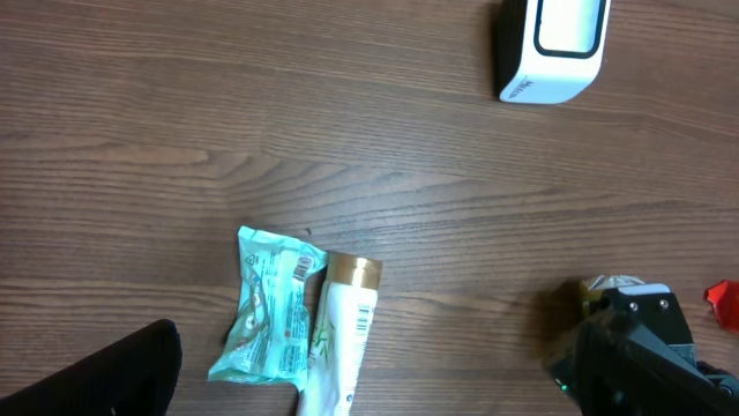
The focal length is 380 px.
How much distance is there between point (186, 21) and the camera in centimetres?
35.2

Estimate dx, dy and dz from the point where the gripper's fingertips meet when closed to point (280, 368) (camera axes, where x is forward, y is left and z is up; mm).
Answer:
(210, 74, -96)

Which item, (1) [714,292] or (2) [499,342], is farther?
(1) [714,292]

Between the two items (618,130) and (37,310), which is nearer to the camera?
(37,310)

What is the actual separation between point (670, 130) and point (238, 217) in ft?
1.669

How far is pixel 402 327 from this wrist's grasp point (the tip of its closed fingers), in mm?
281

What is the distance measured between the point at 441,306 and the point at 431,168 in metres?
0.140

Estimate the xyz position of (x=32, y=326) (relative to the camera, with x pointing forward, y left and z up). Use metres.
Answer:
(0.303, 0.276, -0.096)

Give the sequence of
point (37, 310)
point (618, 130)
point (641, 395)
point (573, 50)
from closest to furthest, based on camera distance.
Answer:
1. point (641, 395)
2. point (37, 310)
3. point (573, 50)
4. point (618, 130)

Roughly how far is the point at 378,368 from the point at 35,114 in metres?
0.376

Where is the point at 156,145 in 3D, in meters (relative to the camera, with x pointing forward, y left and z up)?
(0.336, 0.194, 0.058)

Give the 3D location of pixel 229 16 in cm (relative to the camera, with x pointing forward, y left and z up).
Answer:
(36.1, 13.8, 18.6)

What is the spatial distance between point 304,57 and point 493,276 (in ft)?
0.962

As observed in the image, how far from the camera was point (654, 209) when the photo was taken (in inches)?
17.13

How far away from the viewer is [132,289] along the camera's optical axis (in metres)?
0.319

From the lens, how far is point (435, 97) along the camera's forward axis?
39.5 centimetres

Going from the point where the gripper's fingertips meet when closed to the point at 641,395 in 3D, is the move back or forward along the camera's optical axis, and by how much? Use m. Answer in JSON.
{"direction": "back", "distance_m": 0.024}

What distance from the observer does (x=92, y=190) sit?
321 millimetres

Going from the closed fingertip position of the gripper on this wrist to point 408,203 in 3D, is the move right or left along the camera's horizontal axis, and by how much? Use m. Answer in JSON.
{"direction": "right", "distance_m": 0.038}

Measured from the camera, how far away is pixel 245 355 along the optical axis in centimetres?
30.3

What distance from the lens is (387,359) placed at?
1.170 feet

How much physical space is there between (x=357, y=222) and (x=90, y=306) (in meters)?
0.239

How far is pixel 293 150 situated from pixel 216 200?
0.277 ft

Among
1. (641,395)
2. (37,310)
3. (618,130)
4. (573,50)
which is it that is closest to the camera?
(641,395)

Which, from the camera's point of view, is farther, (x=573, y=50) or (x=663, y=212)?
(x=663, y=212)

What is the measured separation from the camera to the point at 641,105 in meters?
0.447

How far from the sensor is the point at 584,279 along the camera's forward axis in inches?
16.03
